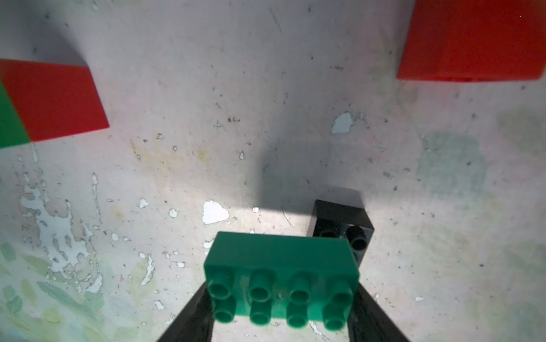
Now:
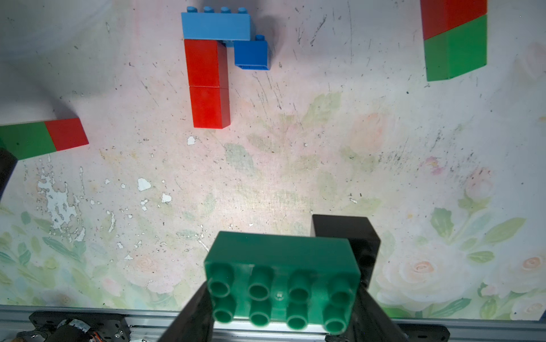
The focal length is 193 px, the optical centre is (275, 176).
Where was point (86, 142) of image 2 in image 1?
[104, 124]
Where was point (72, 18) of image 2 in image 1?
out of view
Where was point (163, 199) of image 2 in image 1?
hidden
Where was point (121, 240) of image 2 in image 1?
[162, 299]
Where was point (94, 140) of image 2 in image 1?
[120, 121]
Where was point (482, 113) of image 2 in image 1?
out of view
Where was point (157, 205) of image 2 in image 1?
hidden
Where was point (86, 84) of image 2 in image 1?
out of view
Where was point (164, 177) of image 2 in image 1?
[260, 202]
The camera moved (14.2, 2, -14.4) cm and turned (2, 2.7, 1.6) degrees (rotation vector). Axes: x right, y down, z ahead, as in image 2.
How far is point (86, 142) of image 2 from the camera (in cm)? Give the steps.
Match in image 1: (104, 124)
Lens distortion: small
Without the rotation = (104, 124) rotated by (-2, -2.7, -1.6) degrees = (87, 134)
Disparity in y = 134 − 142 = -8 px, too small to triangulate
Depth ≈ 26.3 cm
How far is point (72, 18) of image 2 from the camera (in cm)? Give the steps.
Match in image 1: out of view, so can't triangulate
Depth ≈ 21.6 cm
